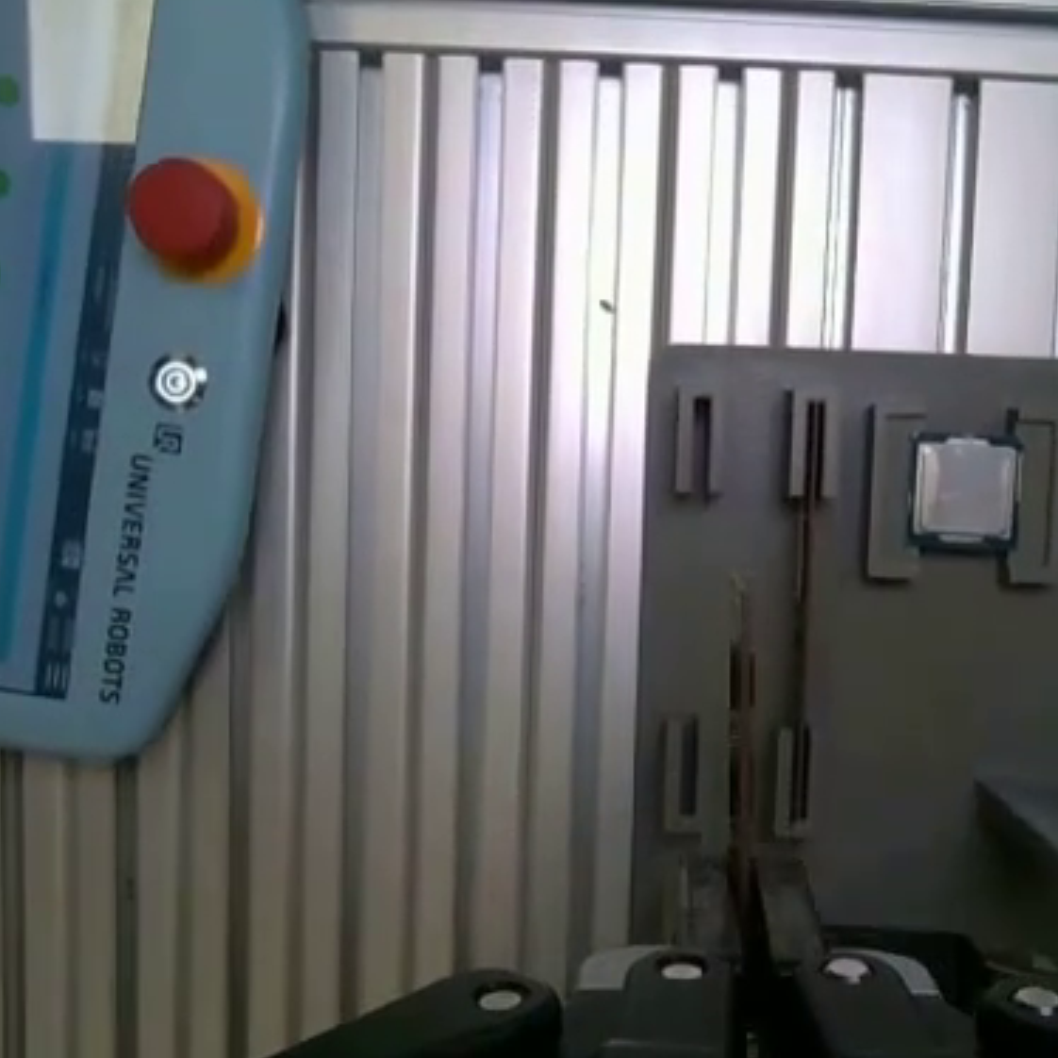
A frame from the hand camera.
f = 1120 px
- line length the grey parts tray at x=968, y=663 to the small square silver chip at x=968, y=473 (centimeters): 6
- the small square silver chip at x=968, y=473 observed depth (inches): 14
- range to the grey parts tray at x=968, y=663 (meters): 0.38
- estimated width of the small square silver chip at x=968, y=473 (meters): 0.03
